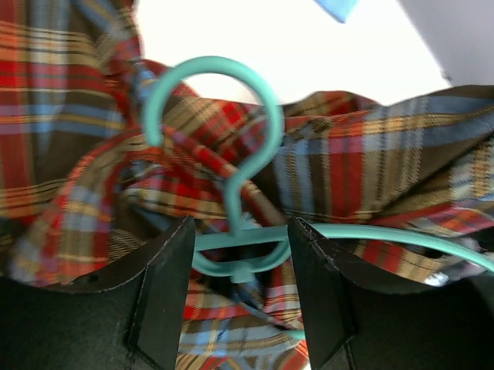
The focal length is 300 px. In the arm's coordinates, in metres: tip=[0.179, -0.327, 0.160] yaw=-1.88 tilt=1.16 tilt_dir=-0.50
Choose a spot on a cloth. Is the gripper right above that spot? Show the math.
Cloth: pixel (407, 165)
Going straight down, the gripper lands at: (233, 229)
Error right in the picture: about 0.066 m
Error up in the picture: about 0.028 m
Picture right, in the arm's axes = (cos(yaw), sin(yaw)) = (cos(-1.88), sin(-1.88)) = (-0.304, -0.953)
Picture up, in the arm's axes = (-sin(yaw), cos(yaw)) = (0.953, -0.304)
Move = error right * picture right + error up * picture up = 0.066 * (-0.304, -0.953) + 0.028 * (0.953, -0.304) = (0.007, -0.071) m
New position = tip + move = (0.179, -0.327) + (0.007, -0.071) = (0.186, -0.398) m
Distance to move = sqrt(0.007^2 + (-0.071)^2) = 0.071 m
Lined up (within 0.02 m)? 0.071 >= 0.02, so no
